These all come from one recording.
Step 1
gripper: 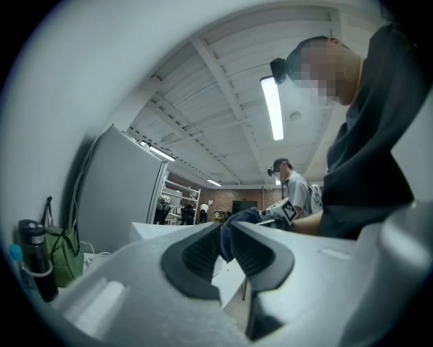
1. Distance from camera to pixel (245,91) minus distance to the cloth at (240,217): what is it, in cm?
About 121 cm.
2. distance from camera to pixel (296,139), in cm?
About 221 cm.
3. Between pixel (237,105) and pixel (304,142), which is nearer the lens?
Pixel (237,105).
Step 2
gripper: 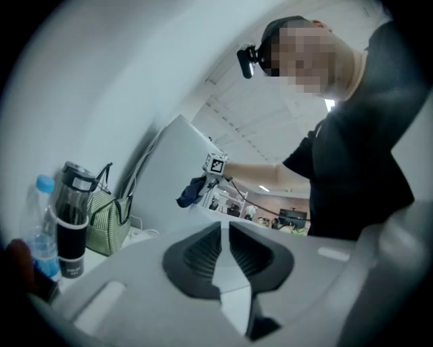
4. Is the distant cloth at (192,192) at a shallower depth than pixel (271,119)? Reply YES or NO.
YES.
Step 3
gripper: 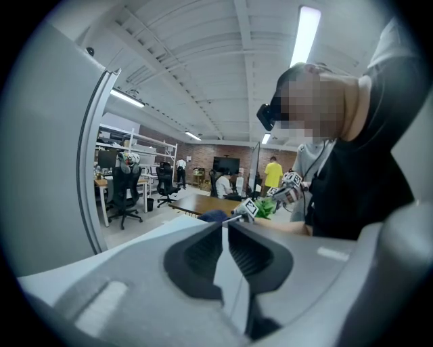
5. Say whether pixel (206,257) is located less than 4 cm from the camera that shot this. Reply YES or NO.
NO.
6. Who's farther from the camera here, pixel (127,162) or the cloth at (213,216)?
Pixel (127,162).
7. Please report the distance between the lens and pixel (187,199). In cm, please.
About 121 cm.
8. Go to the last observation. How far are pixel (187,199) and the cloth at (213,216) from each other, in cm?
About 99 cm.
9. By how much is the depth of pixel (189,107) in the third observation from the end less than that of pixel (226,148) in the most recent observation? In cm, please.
219 cm.
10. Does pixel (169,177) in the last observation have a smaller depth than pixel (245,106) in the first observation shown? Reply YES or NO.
NO.
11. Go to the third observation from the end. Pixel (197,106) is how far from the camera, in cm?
About 203 cm.
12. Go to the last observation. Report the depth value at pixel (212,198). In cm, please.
About 138 cm.
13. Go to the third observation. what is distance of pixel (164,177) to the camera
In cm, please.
About 221 cm.
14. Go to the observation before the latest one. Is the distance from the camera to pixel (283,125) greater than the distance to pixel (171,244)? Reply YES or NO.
YES.
